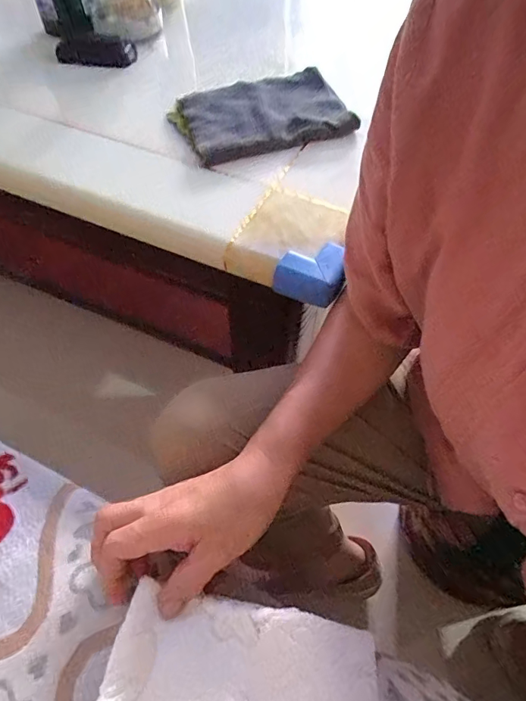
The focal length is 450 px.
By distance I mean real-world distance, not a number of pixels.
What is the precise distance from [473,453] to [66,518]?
12.89 inches

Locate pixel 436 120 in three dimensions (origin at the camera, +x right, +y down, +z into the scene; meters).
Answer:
(0.084, -0.112, 0.219)

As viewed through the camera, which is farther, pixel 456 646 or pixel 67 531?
pixel 456 646

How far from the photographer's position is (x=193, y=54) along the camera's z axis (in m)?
0.893

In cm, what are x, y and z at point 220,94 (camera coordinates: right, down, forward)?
(-5.4, -32.7, 57.5)

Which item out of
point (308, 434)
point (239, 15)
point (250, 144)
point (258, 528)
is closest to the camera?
point (258, 528)

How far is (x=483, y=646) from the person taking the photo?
68.9 cm

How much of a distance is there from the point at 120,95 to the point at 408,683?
852 millimetres

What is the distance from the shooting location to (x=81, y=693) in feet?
1.001

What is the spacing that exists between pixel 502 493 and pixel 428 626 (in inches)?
22.44

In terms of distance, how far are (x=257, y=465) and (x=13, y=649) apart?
21.3 centimetres

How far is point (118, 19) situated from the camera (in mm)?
718

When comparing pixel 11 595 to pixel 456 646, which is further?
pixel 456 646

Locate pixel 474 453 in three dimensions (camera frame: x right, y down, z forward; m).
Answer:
(0.138, 0.068, 0.296)

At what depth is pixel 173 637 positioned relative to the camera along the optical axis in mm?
312

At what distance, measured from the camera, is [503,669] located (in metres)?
0.663

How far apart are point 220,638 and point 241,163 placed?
46.6cm

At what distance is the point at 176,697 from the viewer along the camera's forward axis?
0.289 m

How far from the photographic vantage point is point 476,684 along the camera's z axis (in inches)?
25.97

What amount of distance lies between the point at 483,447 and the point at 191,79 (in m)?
0.942

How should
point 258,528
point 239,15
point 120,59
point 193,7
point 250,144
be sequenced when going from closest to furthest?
point 258,528, point 250,144, point 120,59, point 193,7, point 239,15

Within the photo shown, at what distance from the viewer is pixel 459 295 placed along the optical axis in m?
0.259

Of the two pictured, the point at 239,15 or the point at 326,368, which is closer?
the point at 326,368
